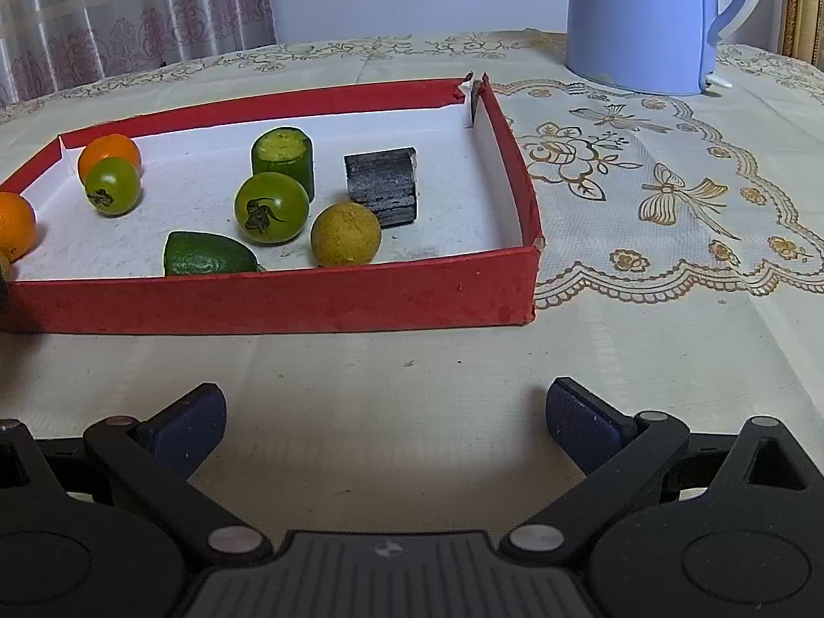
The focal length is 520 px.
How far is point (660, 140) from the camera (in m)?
0.309
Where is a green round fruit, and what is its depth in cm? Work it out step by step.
Location: (271, 203)
Edge pixels: (234, 207), (308, 207)
Apparent size = 308 - 234 = 74 px
Physical size ≈ 3.4 cm
Depth = focal length · physical size / apparent size = 520 · 3.4 / 74 = 23.9 cm
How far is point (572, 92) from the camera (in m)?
0.393
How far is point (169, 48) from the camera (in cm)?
108.1
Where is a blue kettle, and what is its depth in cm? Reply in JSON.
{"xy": [645, 20], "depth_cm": 37.2}
